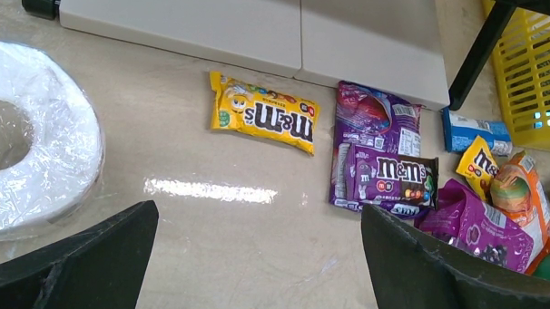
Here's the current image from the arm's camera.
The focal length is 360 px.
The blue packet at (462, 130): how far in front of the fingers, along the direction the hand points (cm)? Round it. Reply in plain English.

Close to 26 centimetres.

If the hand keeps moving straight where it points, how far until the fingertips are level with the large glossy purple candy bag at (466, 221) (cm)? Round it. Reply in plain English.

12 centimetres ahead.

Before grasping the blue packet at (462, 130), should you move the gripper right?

yes

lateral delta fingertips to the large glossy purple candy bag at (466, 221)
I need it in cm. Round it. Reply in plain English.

Roughly 22 centimetres right.

